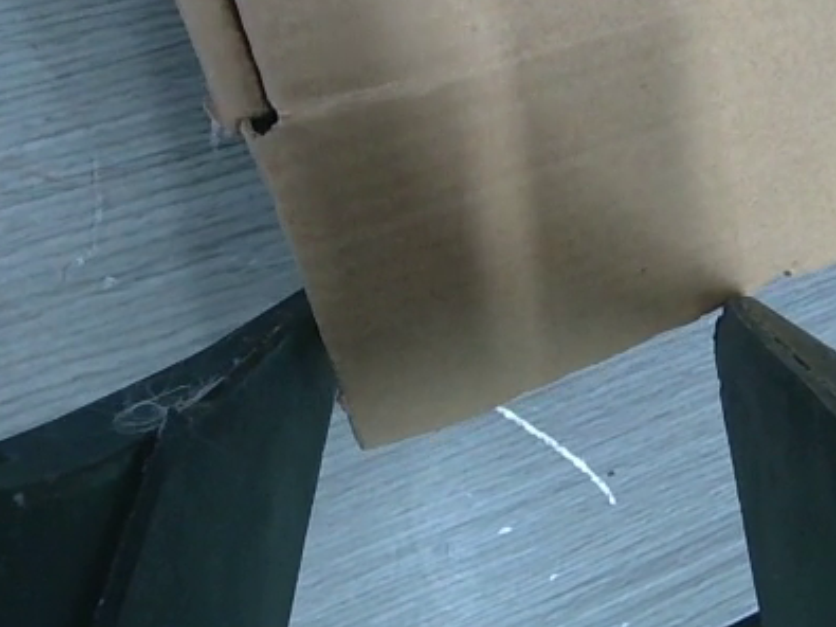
Question: Is the cardboard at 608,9 less than 30 mm from where the fingers end?
Answer: no

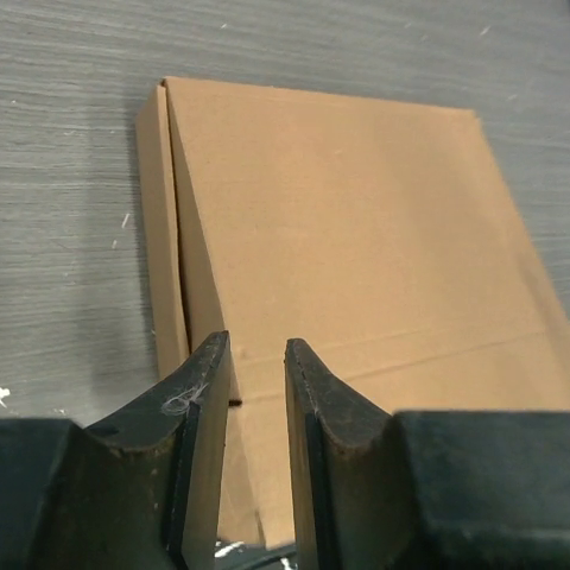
Question: Is the cardboard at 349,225 less than 60 mm from where the fingers end?
Answer: no

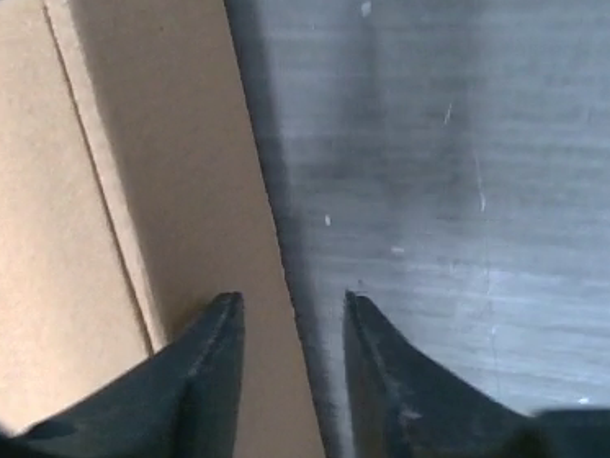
Question: Is the cardboard at 23,187 less than 44 mm from where the fingers end?
Answer: no

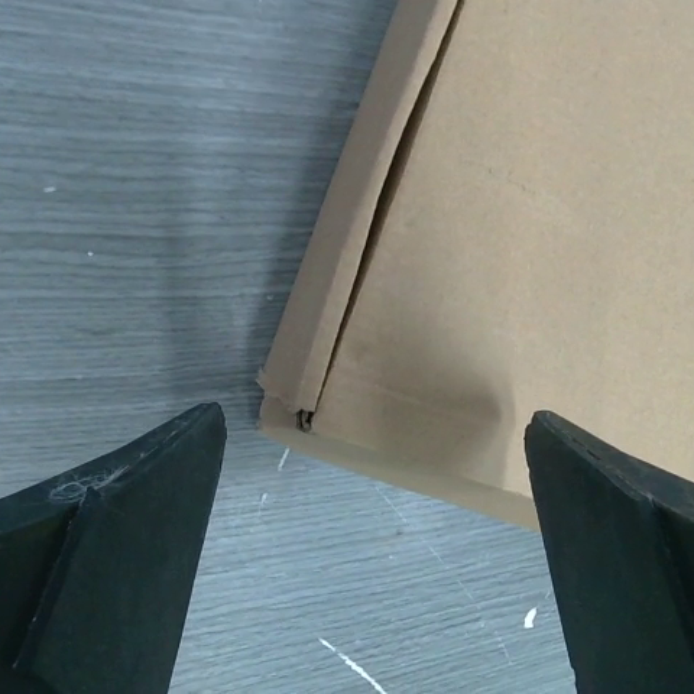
Question: Is the cardboard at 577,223 less than 40 mm from where the fingers end?
Answer: no

